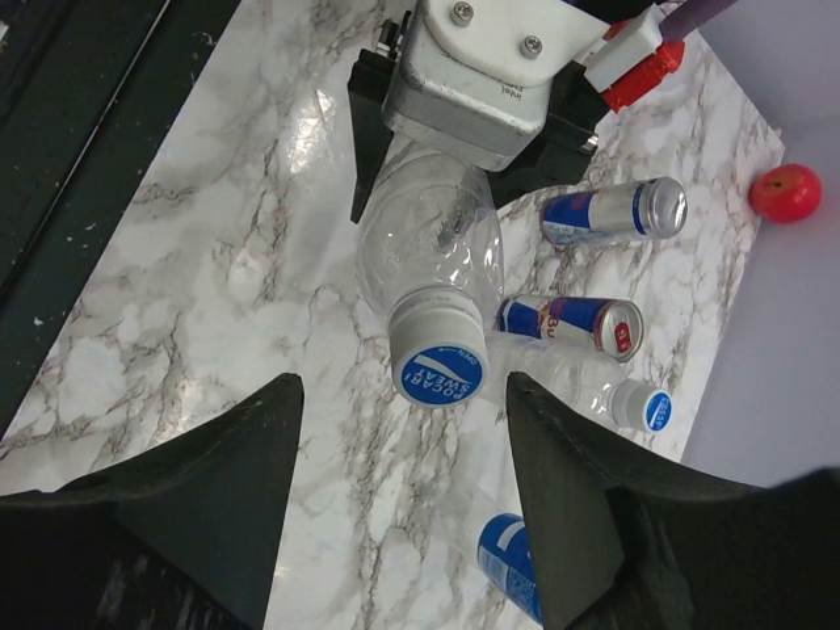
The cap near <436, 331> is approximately one inch in width.
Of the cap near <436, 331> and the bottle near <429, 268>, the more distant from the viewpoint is the bottle.
